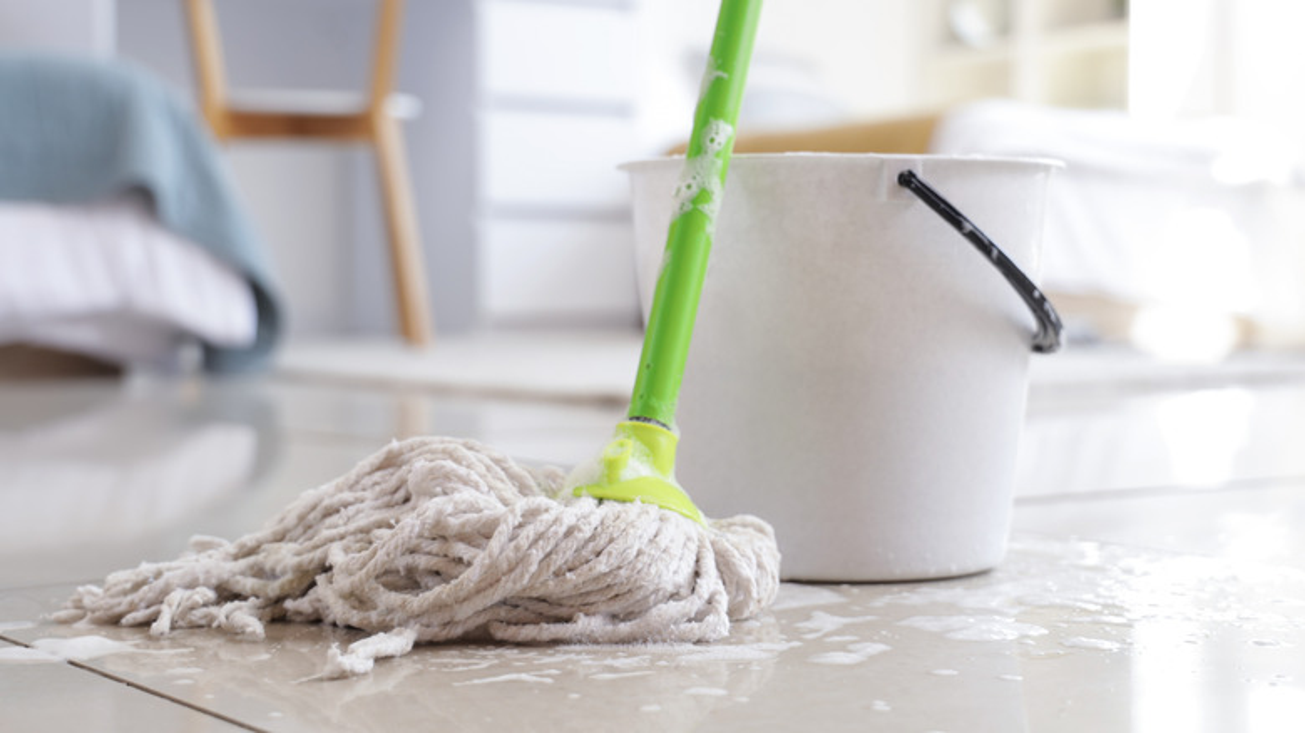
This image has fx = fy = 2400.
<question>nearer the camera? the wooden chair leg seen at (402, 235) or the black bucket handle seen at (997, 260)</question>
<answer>The black bucket handle.</answer>
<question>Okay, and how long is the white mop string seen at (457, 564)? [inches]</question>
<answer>Approximately 16.2 in.</answer>
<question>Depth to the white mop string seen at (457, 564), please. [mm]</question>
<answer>The white mop string seen at (457, 564) sits about 1350 mm away.</answer>
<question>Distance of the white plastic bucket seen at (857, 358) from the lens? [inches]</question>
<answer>About 59.9 in from the camera.</answer>
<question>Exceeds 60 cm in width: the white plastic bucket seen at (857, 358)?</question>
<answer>No.</answer>
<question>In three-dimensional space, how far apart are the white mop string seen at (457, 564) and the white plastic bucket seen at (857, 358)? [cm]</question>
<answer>Close to 31.6 cm.</answer>
